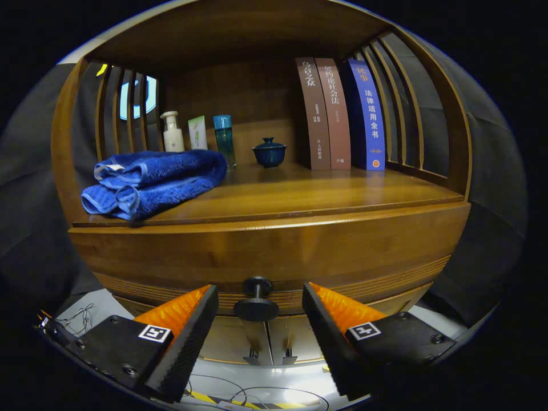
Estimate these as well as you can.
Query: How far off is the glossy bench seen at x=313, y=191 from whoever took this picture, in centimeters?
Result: 20.0
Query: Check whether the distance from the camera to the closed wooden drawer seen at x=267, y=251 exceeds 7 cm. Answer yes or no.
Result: Yes
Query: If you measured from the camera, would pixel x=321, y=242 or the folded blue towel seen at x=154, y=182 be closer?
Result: pixel x=321, y=242
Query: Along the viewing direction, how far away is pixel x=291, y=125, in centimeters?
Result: 45.2
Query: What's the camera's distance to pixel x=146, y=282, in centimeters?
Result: 15.6
